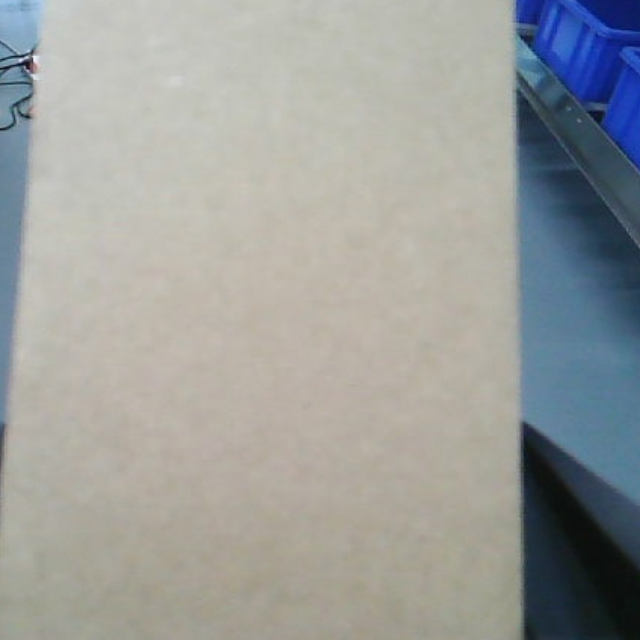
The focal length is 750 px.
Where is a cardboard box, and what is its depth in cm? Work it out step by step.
Location: (267, 263)
Edge pixels: (20, 291), (518, 291)
Apparent size = 518 - 20 = 498 px
Physical size ~ 5.0 cm
Depth = focal length * physical size / apparent size = 750 * 5.0 / 498 = 7.5 cm
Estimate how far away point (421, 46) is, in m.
0.08
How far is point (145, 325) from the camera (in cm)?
7.1
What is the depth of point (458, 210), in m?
0.08
